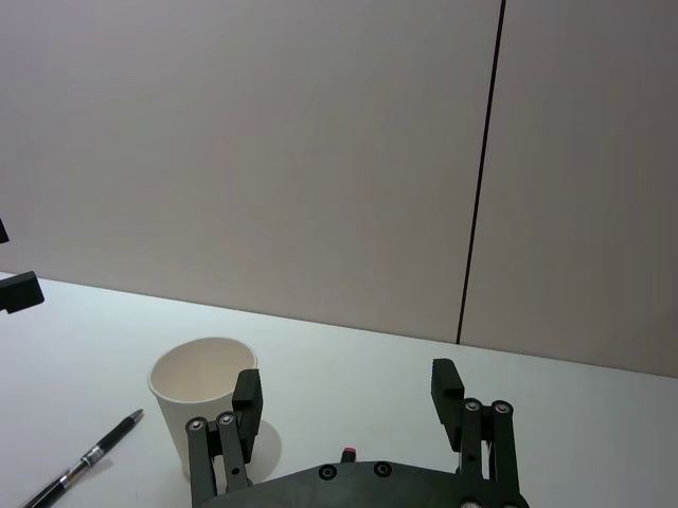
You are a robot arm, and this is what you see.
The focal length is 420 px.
What depth does the camera see point (411, 178) at (metres)?
Approximately 0.495m.
What depth does the camera see point (283, 309) at (metres)?
Approximately 0.623m.
What depth does the camera see point (409, 169) at (metres)?
Approximately 0.491m.
What depth does the camera see point (638, 158) at (metres)?
Approximately 0.421m.
What depth does the camera see point (34, 315) at (metres)?
Approximately 0.626m.
